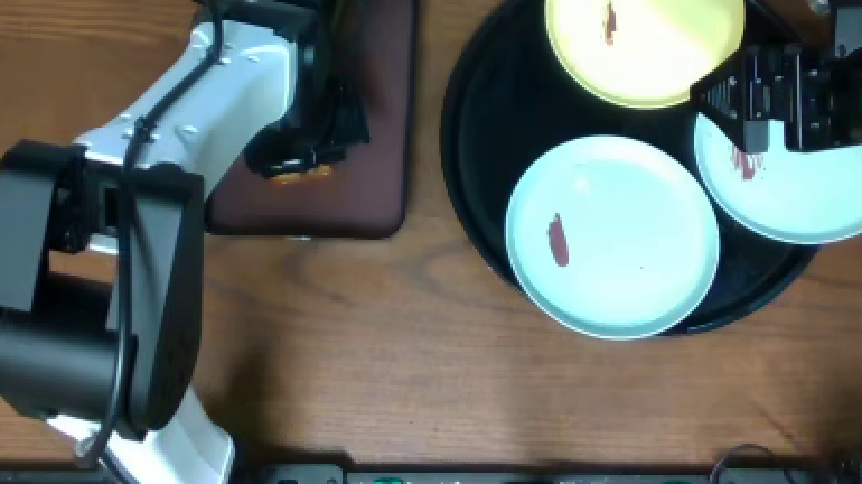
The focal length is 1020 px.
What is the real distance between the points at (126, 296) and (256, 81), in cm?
17.2
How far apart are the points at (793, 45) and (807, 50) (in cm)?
0.9
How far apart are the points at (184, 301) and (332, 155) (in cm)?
35.7
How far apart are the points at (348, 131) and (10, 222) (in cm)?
37.8
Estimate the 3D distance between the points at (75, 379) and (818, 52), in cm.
45.4
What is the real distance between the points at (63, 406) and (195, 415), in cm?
15.6
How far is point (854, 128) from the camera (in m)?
0.623
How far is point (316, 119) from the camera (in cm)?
77.4
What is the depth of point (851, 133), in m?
0.630
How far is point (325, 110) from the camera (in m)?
0.780
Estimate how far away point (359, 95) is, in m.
0.837
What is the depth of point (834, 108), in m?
0.628
